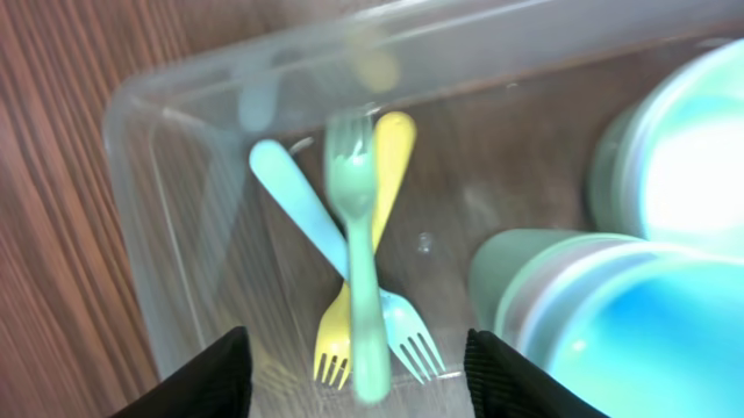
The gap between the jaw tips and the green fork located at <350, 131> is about 135 mm.
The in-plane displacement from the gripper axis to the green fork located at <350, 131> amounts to 11 mm left and 23 mm up.
